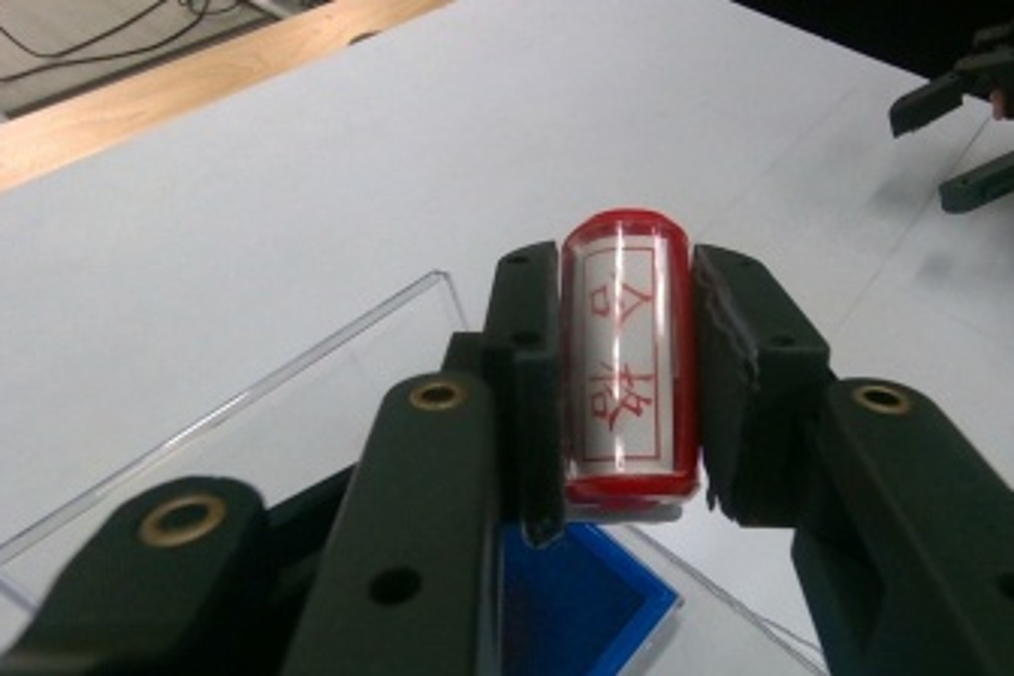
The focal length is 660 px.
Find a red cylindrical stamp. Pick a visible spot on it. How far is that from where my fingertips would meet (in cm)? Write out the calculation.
Where the fingertips would meet: at (608, 334), depth ~ 10.8 cm
Red cylindrical stamp: at (626, 251), depth ~ 10.8 cm
Ahead = object depth - fingertip depth = 10.8 - 10.8 = 0.0 cm
Right of the fingertips ~ 0.3 cm
Down from the fingertips ~ -1.4 cm
Total distance = sqrt(ahead**2 + right**2 + down**2) = sqrt(0.0**2 + 0.3**2 + (-1.4)**2) = 1.4 cm
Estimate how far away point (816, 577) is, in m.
0.081
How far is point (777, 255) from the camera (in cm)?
36.8
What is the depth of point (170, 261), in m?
0.328
